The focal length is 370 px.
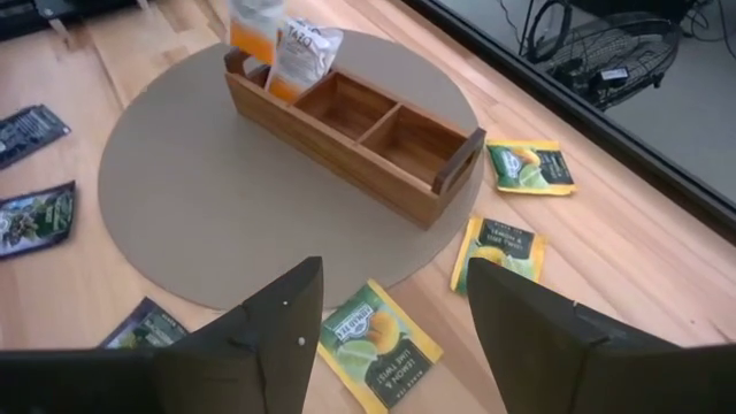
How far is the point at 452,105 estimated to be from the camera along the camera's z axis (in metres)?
0.409

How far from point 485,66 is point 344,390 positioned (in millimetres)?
390

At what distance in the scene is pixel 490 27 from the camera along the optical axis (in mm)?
1960

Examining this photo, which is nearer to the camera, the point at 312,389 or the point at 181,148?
the point at 312,389

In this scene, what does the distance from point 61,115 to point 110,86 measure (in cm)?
5.9

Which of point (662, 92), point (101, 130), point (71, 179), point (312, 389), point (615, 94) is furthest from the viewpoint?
point (662, 92)

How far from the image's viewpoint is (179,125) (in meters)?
0.388

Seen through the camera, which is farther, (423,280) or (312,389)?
(423,280)

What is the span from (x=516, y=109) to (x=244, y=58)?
29.1 centimetres

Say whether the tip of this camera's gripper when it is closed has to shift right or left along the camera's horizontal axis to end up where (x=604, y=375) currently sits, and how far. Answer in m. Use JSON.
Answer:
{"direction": "right", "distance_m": 0.025}

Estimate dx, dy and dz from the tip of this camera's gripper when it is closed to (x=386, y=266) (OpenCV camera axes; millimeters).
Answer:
(7, 27, 194)

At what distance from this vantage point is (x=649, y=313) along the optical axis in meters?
0.285

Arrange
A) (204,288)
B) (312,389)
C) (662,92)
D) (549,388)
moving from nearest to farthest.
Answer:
(549,388) → (312,389) → (204,288) → (662,92)

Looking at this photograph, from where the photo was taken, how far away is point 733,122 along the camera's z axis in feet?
4.966

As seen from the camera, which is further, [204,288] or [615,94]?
[615,94]

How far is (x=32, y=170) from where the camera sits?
355 millimetres

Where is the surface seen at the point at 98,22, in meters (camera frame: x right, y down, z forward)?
(-0.357, -0.251, 0.495)

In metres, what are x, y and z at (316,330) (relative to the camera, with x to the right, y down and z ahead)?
(-0.012, 0.031, 0.094)

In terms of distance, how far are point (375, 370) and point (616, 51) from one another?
1325 mm

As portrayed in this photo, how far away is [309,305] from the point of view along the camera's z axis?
86 millimetres

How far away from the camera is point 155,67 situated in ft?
1.454

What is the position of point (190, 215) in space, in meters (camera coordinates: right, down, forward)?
(-0.154, 0.005, 0.328)

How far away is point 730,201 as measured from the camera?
32.3 cm

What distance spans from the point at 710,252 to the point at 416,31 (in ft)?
1.287

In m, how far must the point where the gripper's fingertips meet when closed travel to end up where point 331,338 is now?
0.181

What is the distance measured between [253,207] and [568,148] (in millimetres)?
316

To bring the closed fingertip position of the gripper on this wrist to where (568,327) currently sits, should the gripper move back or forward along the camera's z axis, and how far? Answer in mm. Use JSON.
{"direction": "back", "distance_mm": 44}
